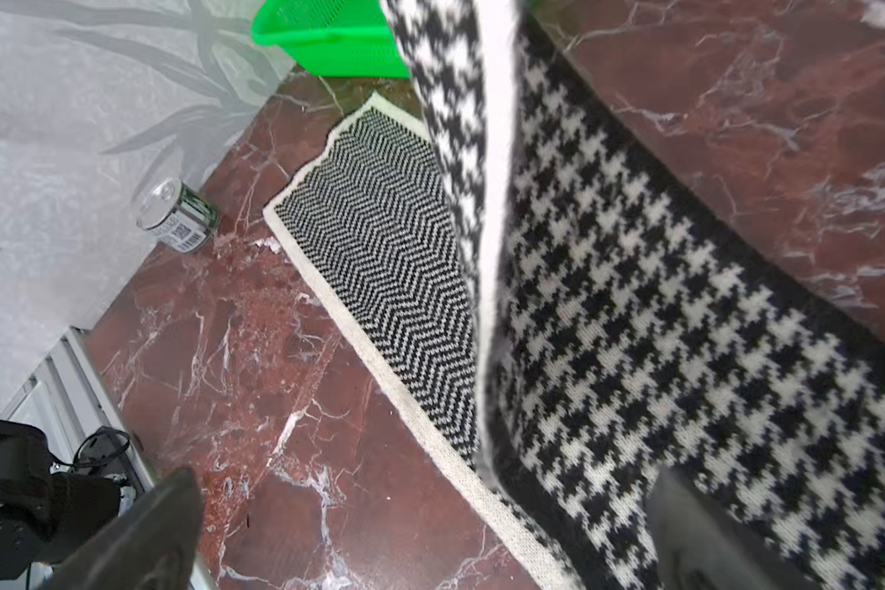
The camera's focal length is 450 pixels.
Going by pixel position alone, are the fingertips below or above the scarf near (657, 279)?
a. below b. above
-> a. below
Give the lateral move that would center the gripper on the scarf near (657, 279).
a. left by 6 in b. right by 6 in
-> b. right by 6 in
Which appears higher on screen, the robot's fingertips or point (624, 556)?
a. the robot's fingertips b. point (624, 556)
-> a. the robot's fingertips
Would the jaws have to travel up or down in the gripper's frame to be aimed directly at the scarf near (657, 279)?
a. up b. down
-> b. down
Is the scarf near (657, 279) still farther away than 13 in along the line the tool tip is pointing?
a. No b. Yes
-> a. No
